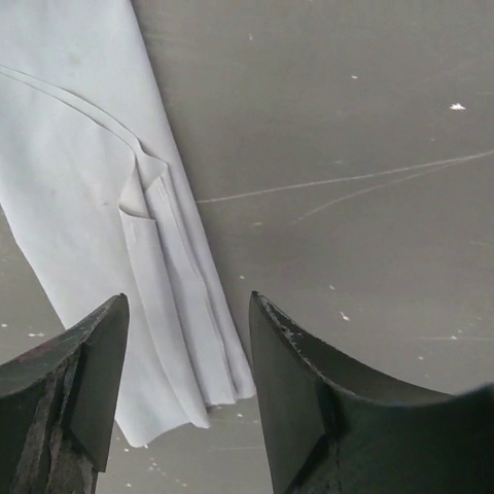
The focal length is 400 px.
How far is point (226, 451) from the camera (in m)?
0.235
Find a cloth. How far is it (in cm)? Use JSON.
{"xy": [48, 84], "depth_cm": 16.6}
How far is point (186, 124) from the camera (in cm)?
17.8
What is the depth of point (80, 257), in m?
0.193
